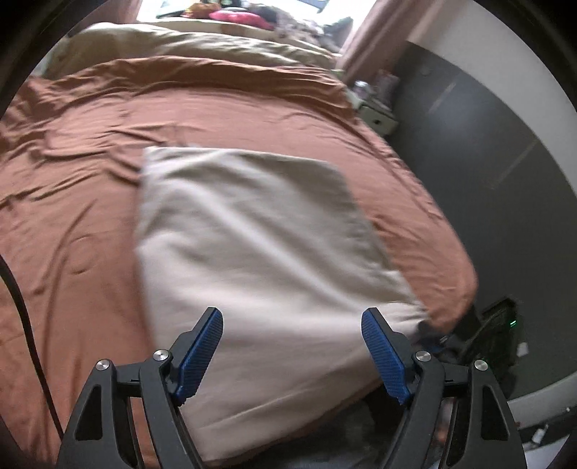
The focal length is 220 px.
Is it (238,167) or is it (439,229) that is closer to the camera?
(238,167)

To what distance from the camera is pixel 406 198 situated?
557 millimetres

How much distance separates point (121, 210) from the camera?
248 mm

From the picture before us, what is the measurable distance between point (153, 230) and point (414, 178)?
80.0cm

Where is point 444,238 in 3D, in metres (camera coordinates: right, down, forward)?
(0.460, -0.034, 0.546)

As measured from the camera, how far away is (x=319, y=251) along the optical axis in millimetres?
270

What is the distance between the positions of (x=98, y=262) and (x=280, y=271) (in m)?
0.23

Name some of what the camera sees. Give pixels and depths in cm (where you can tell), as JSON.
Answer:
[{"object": "beige garment", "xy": [260, 245], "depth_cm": 23.8}, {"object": "bed", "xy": [90, 162]}, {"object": "olive duvet", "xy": [202, 43]}]

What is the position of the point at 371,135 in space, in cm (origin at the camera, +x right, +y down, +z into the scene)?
(31.4, -44.0, 72.9)

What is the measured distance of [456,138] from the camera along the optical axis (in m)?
1.03

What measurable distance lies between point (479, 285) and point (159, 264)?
1.62 meters

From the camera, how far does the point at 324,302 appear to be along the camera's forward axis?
0.23m

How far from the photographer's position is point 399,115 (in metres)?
1.37

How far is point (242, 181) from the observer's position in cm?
27.5

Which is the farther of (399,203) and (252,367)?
(399,203)

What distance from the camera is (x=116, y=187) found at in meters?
0.26

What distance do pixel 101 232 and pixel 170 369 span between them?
0.27m
